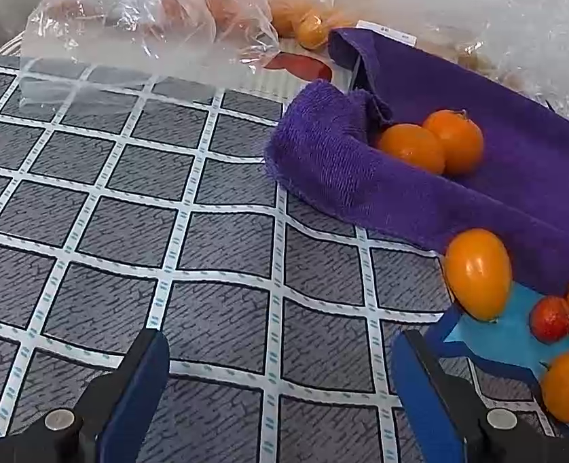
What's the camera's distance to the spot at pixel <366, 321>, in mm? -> 163
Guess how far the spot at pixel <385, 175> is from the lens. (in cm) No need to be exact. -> 18
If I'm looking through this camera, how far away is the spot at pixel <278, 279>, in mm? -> 161
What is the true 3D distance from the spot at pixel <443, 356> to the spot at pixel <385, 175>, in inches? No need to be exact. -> 3
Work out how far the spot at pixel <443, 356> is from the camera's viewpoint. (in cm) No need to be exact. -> 16
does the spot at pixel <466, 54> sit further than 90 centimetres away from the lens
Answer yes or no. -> No
